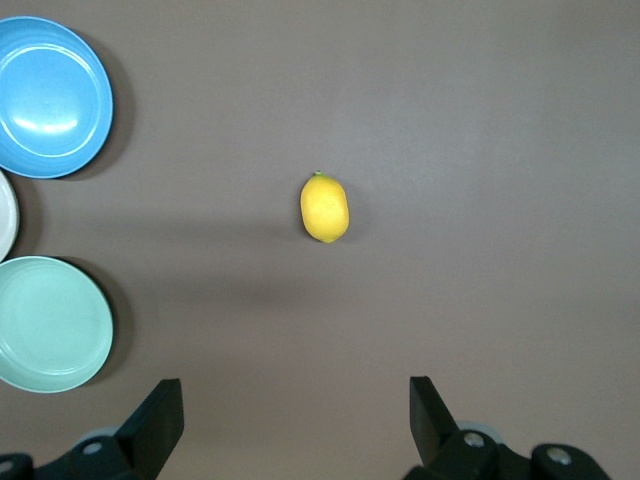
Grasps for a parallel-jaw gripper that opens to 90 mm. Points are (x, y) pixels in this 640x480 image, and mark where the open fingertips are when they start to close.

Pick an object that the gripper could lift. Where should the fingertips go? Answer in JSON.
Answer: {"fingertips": [[294, 210], [354, 201]]}

